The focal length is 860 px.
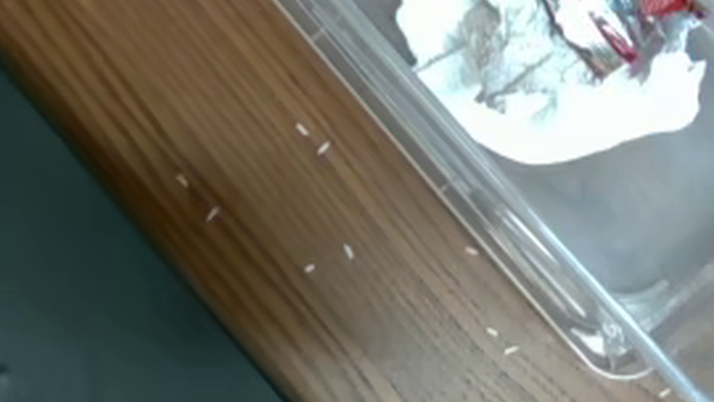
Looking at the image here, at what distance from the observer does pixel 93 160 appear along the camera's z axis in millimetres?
370

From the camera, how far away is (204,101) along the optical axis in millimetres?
374

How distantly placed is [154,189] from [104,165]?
0.078ft

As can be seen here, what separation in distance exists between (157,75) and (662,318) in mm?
245

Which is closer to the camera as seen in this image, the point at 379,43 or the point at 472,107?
the point at 379,43

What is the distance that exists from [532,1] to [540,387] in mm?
165

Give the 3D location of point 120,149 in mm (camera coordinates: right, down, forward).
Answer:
(-102, -22, 371)

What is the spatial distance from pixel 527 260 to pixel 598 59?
0.093m

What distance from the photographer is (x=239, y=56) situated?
0.375 meters

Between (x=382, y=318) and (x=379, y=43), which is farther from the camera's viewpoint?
(x=382, y=318)

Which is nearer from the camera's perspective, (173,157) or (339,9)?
(339,9)

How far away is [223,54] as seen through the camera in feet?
1.231

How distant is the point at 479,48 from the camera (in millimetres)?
349

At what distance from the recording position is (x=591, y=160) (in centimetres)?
37.8

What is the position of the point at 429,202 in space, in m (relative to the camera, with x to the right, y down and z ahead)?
(0.032, 0.001, 0.376)

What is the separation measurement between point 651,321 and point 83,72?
0.886ft

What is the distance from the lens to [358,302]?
373 mm

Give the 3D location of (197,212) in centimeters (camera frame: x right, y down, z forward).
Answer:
(-6.9, 0.5, 37.1)

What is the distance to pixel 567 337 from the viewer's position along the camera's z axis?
37.6 centimetres

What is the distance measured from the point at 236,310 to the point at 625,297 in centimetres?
17.0

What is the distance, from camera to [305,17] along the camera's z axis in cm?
37.7
